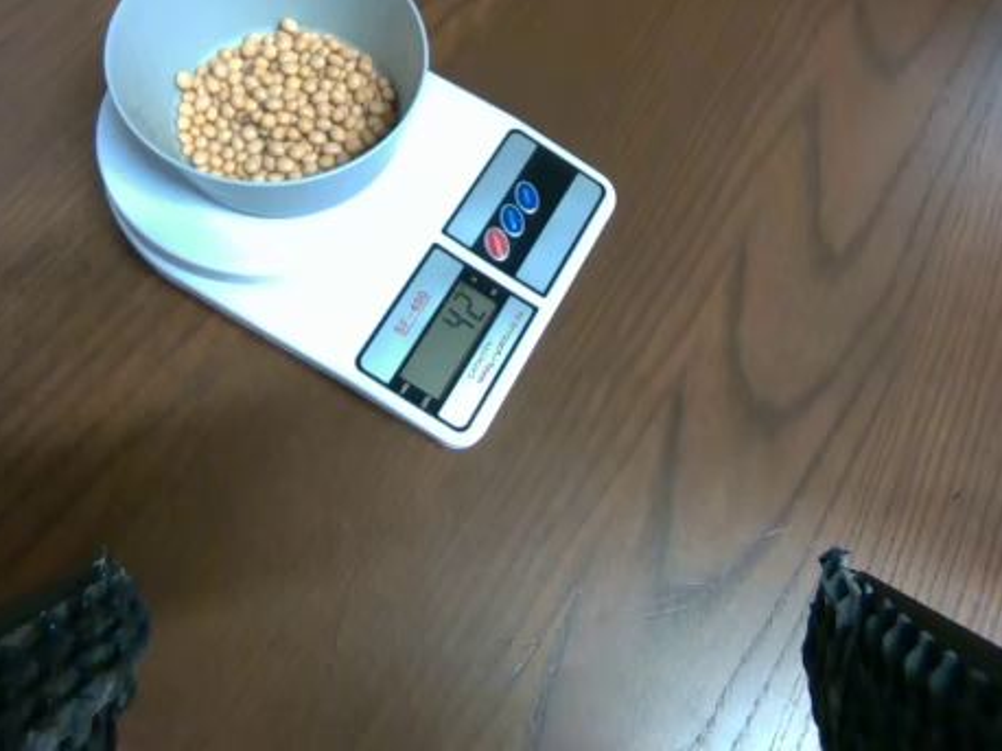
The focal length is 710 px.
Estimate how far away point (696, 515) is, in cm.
31.6
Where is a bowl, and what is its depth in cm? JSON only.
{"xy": [197, 5], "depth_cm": 29.5}
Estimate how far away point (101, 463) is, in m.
0.29
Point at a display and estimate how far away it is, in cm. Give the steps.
Pixel: (436, 360)
Edge pixels: (417, 389), (478, 295)
Apparent size = √((478 - 417)² + (389 - 295)²) = 112 px
Real size ≈ 5.0 cm
Distance = focal length · real size / apparent size = 710 · 5.0 / 112 = 31.7 cm
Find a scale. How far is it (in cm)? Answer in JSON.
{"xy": [405, 283], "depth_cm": 31.2}
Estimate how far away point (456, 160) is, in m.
0.33
